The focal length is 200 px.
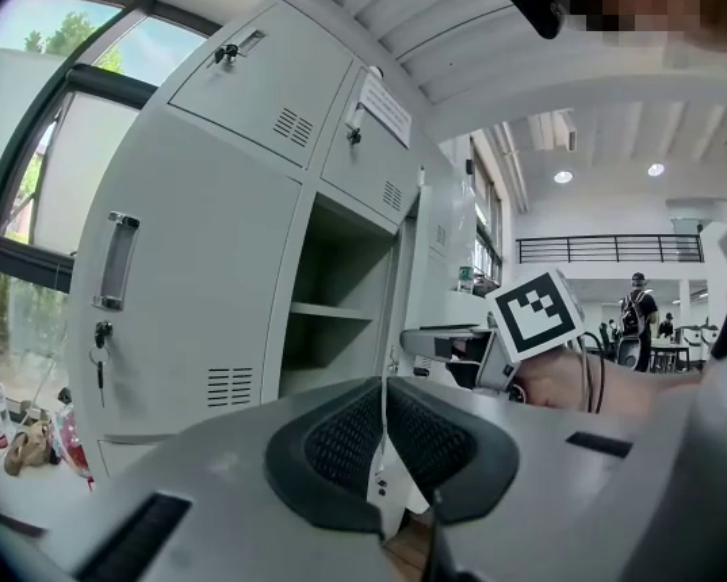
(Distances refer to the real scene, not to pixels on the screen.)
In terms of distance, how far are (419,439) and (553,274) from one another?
16.3cm

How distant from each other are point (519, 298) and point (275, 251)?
325mm

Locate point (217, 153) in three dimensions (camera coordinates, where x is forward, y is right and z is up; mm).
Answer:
(224, -212, 191)

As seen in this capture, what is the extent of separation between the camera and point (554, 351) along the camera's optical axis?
0.141 meters

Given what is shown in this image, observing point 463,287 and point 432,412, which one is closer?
point 432,412

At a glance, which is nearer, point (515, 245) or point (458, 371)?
point (458, 371)

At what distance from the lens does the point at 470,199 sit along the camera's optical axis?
0.984 metres

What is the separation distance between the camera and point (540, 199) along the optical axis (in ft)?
15.264

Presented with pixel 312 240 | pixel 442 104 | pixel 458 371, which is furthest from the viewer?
pixel 442 104

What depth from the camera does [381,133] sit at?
0.459 meters

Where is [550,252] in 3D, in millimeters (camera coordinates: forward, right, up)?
(4575, 5434, 1067)

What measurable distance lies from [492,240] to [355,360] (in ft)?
15.799

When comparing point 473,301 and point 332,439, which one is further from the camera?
point 473,301

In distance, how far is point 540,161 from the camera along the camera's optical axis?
11.467 ft

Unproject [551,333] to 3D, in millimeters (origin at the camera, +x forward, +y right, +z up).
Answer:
(125, 148, -36)

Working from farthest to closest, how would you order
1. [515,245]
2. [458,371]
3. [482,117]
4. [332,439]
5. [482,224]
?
[515,245]
[482,224]
[482,117]
[458,371]
[332,439]

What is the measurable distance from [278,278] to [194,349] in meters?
0.160

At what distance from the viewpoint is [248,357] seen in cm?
28.9

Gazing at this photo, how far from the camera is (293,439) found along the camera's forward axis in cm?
5.8

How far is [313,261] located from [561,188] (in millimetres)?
7316

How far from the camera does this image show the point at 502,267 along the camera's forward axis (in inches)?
196.82

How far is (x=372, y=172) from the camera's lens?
449 millimetres

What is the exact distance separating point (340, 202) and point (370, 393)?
37.8 centimetres
